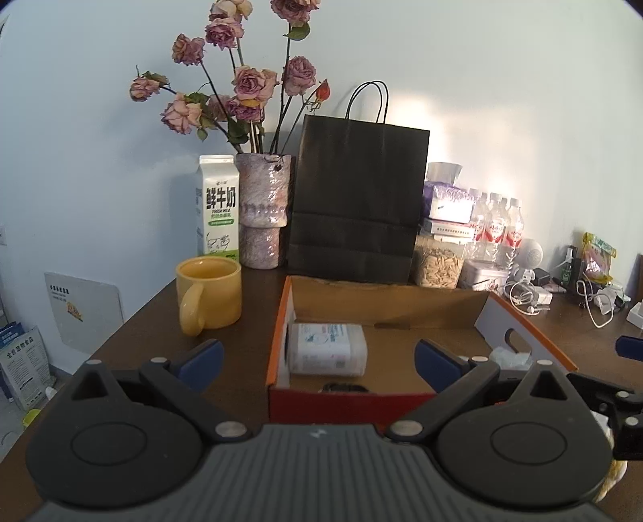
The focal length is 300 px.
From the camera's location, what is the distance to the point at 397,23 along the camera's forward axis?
522mm

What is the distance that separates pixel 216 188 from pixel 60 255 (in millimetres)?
768

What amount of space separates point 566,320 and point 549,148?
465 millimetres

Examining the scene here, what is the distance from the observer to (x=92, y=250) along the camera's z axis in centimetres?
75.0

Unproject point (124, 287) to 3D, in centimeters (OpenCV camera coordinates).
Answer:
(-59.9, 6.0, 78.4)

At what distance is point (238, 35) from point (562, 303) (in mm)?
917

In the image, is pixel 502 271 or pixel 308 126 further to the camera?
pixel 502 271

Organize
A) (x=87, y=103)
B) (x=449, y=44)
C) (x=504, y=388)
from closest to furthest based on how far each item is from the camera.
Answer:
1. (x=504, y=388)
2. (x=449, y=44)
3. (x=87, y=103)

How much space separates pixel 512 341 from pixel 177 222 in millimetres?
767

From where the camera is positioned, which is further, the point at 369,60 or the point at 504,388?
the point at 369,60

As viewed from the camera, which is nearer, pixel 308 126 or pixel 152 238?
pixel 308 126

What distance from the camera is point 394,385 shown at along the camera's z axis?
0.318 m

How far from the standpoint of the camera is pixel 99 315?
81.8 centimetres

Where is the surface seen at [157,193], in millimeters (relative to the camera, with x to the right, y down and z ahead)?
(-423, -195, 689)

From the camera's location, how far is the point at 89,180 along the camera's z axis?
2.222ft

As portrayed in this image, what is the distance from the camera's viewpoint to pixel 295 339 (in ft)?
1.050

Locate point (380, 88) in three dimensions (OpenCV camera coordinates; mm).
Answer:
(140, -408, 584)

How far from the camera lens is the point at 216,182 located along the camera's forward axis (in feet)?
1.665

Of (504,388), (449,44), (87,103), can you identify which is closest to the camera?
(504,388)

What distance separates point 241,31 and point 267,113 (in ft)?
0.830

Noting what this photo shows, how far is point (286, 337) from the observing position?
316mm

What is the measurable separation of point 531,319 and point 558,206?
40.9cm

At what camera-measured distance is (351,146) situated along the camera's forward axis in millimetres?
546
